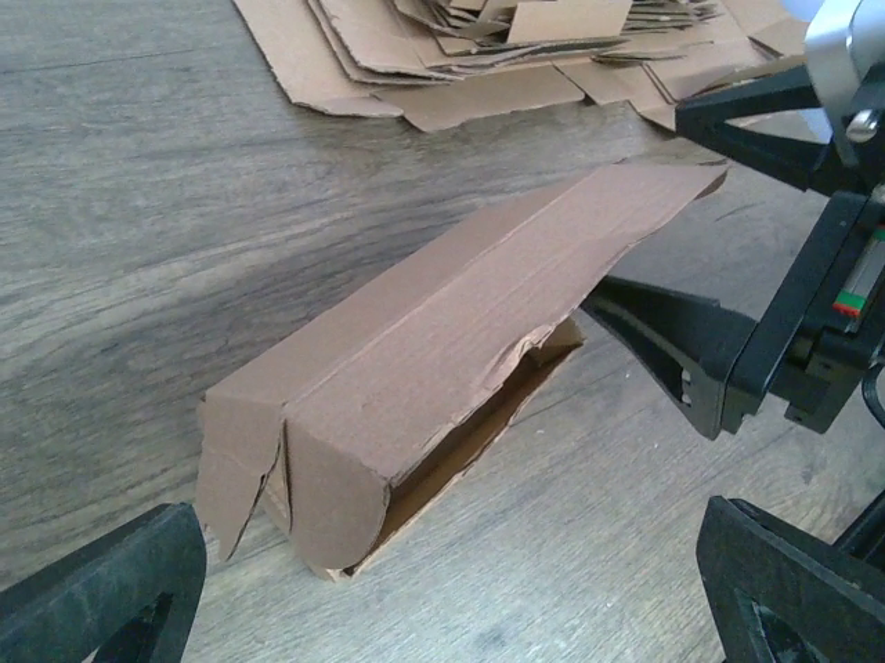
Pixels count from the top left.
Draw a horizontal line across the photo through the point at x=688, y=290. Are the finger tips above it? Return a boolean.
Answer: False
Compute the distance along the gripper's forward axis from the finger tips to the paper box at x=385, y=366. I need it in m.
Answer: 0.061 m
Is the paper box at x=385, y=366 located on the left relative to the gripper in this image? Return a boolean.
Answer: True
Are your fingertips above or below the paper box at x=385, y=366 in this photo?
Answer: Below
